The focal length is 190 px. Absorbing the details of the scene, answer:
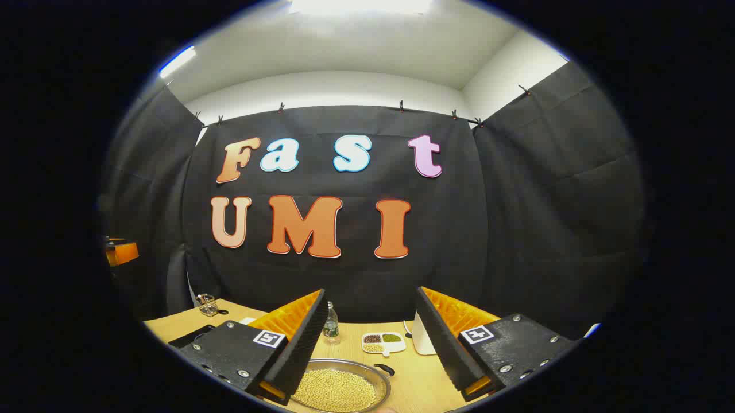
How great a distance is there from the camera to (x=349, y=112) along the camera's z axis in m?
0.962

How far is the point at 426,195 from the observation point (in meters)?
0.873

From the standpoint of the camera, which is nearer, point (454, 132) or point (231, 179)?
point (231, 179)

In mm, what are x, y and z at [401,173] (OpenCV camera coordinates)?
(161, -210, 885)

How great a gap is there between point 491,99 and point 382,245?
64.72 inches

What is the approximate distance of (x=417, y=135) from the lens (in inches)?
38.01

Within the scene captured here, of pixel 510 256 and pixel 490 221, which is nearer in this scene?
pixel 510 256

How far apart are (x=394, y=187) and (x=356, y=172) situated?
0.196m

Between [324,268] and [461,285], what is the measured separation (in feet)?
2.258

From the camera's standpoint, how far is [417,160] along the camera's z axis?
90.9cm

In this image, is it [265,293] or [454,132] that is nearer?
[265,293]

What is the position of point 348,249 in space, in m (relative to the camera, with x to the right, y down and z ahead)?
(-0.090, 0.196, 0.794)

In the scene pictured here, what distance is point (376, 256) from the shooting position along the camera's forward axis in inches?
31.29

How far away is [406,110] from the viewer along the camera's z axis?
100.9cm

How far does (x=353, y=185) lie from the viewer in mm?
856

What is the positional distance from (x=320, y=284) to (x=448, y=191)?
2.663 ft

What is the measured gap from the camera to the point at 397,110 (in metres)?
0.999

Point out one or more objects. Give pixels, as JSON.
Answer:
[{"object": "bean-filled pot", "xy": [340, 390]}]
